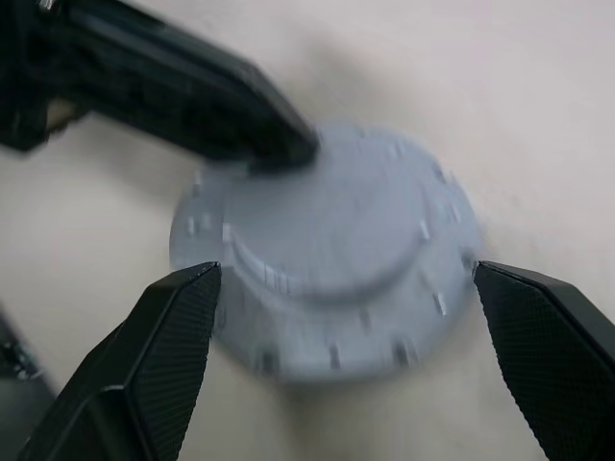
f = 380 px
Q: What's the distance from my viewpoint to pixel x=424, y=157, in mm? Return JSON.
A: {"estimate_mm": 131}
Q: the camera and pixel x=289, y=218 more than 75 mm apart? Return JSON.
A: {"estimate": true}
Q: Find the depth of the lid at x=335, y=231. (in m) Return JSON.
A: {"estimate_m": 0.112}
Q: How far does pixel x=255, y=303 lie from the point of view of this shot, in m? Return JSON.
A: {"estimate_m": 0.105}
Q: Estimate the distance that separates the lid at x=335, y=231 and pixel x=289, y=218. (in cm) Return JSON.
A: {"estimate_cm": 1.5}
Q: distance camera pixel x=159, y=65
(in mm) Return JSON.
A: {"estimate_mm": 97}
